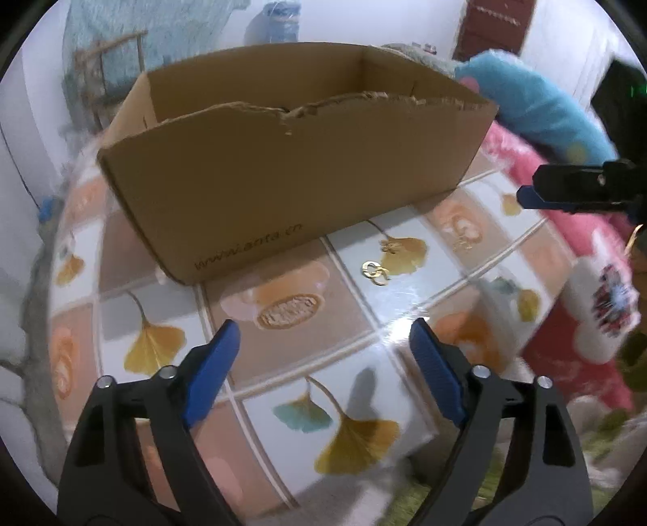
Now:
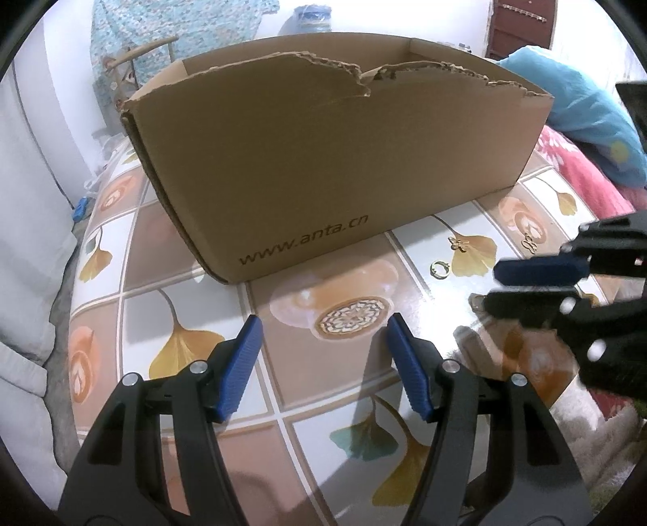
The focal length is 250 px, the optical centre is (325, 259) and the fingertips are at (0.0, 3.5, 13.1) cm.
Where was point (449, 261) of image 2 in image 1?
[379, 262]
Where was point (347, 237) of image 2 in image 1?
[286, 242]
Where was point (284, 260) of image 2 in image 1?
[231, 263]
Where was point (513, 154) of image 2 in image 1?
[452, 161]
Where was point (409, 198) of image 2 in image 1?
[338, 207]
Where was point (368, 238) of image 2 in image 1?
[305, 243]
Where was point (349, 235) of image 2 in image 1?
[288, 241]
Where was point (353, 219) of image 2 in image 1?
[288, 227]
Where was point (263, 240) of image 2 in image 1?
[213, 249]
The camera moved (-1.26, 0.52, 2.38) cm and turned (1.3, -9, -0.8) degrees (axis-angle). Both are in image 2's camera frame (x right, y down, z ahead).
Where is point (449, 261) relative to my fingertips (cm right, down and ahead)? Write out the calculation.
Same point in image 1: (379, 262)
Lens distortion: too large to triangulate
Estimated depth ≈ 14.2 cm
Right of the camera ≈ 7.7 cm
Down from the camera ≈ 0.1 cm
Offset = (right, down, depth) − fingertips = (7.7, 0.1, 14.2) − (0.0, 3.5, 13.1) = (7.7, -3.4, 1.1) cm
Would closing now pinch that exact spot? no
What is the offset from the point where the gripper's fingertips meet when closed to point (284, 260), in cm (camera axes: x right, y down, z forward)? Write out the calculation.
Same point in image 1: (231, 263)
Lens distortion: too large to triangulate
Estimated depth ≈ 13.2 cm
Right of the camera = (x − centre x) × depth / focal length = (284 − 325) × 13.2 / 250 = -2.2 cm
Down from the camera = (y − centre y) × depth / focal length = (260 − 259) × 13.2 / 250 = 0.1 cm
Offset = (right, down, depth) − fingertips = (-2.2, 0.1, 13.2) − (0.0, 3.5, 13.1) = (-2.2, -3.4, 0.1) cm
Would closing now pinch that exact spot? no
